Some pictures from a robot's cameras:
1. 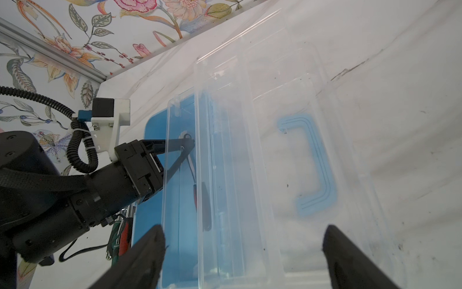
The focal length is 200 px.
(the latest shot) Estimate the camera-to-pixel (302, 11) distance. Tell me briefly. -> Around 338mm.
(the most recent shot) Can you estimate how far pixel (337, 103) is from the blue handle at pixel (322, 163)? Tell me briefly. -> That's roughly 82mm.
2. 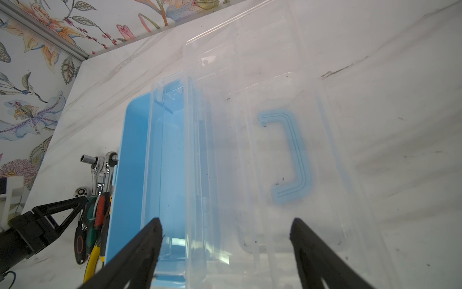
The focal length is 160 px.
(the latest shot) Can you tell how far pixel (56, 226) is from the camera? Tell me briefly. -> Estimated at 300mm.
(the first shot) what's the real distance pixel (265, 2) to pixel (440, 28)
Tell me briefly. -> About 304mm, straight-line.
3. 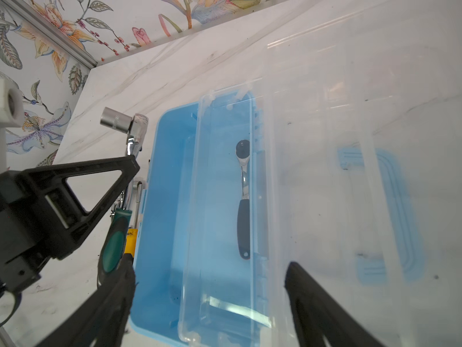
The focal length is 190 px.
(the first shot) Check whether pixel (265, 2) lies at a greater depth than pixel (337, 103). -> yes
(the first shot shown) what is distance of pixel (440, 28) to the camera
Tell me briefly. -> Around 216mm.
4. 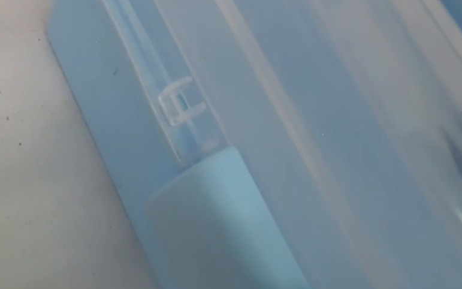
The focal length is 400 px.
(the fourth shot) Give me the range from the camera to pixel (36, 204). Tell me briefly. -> It's roughly 152mm from the lens.
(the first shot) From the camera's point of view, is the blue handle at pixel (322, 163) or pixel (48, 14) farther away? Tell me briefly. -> Pixel (48, 14), I'd say.
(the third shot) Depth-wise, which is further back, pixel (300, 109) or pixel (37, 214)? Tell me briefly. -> Pixel (300, 109) is the farther one.
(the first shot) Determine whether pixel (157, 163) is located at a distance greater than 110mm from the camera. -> yes
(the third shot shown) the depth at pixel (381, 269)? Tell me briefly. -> Looks like 212mm.
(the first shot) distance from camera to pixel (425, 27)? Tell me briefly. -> Somewhere near 225mm.
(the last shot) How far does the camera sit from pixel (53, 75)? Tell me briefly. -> I'd estimate 173mm.
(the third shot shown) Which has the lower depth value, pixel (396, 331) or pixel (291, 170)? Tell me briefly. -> Pixel (396, 331) sits closer.
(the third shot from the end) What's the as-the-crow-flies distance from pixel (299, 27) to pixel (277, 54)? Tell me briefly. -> Straight line: 59mm.
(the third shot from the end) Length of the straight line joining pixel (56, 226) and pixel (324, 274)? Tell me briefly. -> Approximately 437mm.
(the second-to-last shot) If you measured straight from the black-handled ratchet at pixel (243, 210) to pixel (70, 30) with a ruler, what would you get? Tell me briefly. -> I get 733mm.
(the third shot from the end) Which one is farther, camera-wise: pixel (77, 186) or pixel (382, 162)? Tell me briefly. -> Pixel (77, 186), by depth.
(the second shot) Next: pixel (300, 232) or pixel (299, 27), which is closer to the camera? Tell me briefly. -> Looks like pixel (300, 232).
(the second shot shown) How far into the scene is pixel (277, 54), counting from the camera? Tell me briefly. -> The depth is 297mm.
